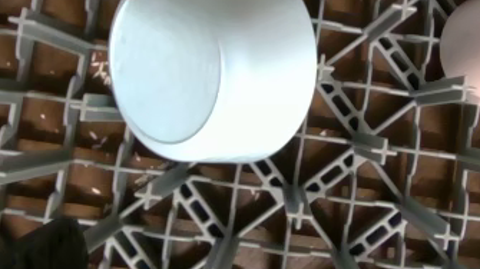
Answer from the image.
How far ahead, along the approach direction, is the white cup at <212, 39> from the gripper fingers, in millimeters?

124

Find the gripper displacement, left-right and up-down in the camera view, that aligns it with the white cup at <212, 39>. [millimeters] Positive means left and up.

+42, +4

